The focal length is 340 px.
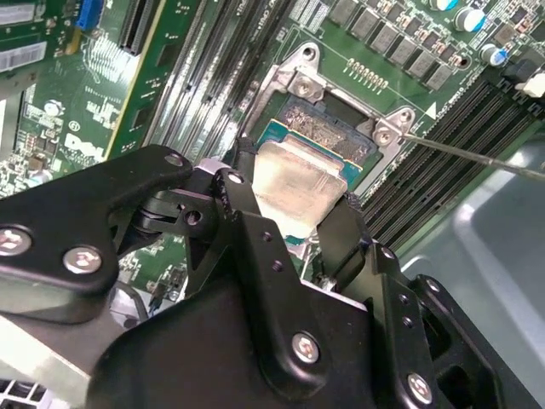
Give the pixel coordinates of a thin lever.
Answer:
(469, 155)

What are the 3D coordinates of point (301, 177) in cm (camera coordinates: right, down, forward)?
(1.3, -1.1, 14.1)

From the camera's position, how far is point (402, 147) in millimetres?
172

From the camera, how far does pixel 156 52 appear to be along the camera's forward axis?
12.4 cm

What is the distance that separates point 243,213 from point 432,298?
6.7 cm

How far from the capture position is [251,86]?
0.155 meters

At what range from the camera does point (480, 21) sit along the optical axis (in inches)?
5.21

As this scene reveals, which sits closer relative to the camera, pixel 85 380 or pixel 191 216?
pixel 85 380

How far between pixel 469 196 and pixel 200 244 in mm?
158

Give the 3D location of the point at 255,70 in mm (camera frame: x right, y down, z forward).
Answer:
(-7, -59, 151)

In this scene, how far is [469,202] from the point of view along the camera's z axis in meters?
0.189

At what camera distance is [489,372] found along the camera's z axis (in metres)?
0.085

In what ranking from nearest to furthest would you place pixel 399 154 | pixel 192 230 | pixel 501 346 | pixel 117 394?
pixel 117 394 → pixel 192 230 → pixel 501 346 → pixel 399 154

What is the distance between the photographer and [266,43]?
14.4 cm

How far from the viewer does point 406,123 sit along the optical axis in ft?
0.537

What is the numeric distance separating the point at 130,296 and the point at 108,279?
0.586ft

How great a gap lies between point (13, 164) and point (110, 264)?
0.166 m

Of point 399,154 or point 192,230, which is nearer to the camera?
point 192,230
